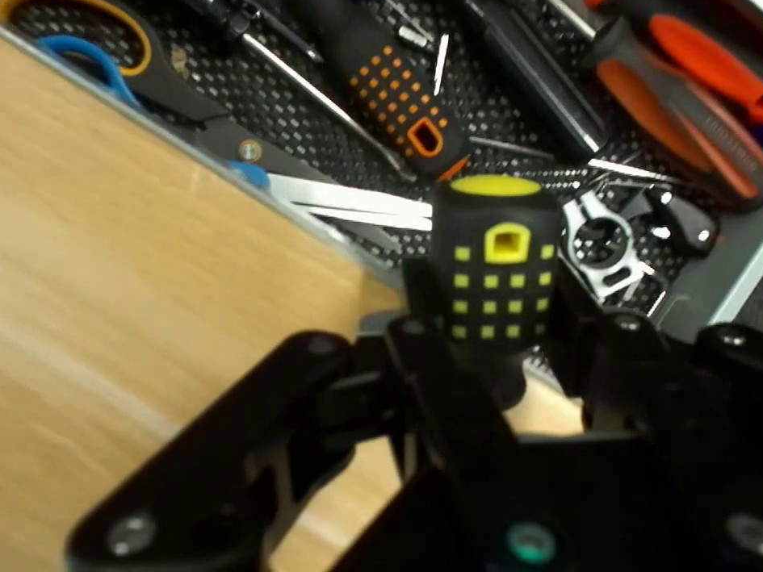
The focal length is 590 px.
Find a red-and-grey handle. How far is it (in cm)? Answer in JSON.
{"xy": [689, 128], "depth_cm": 32.7}
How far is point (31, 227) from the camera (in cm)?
16.7
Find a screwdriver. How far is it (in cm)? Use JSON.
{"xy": [498, 265], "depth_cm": 14.7}
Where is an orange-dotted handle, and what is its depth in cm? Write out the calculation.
Pixel: (387, 85)
Edge pixels: (355, 98), (404, 59)
Apparent size = √((404 - 355)² + (98 - 59)²) = 63 px
Actual size ≈ 3.5 cm
Distance from the camera = focal length · actual size / apparent size = 590 · 3.5 / 63 = 32.8 cm
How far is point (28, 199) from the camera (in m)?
0.17
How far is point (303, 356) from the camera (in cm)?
11.5
